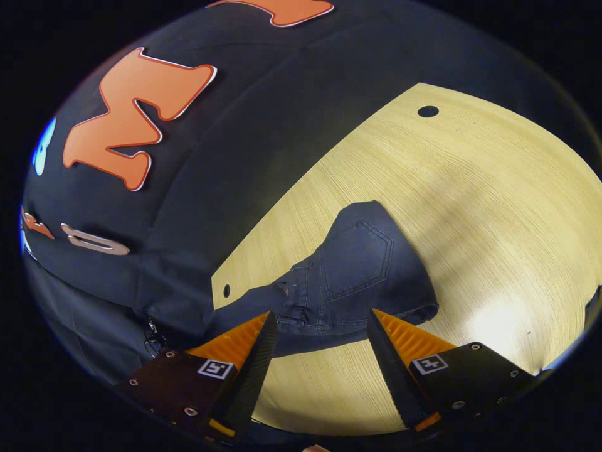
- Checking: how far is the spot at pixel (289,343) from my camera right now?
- About 14.2 in
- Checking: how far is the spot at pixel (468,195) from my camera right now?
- About 8.8 in
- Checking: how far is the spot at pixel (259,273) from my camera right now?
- About 22.0 in
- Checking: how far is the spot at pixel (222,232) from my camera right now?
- About 24.8 in
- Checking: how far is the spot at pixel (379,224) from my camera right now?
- About 10.9 in
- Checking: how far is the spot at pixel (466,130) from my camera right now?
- About 9.7 in
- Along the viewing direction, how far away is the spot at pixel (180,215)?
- About 19.5 in
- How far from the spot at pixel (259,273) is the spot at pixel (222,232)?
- About 8.0 in
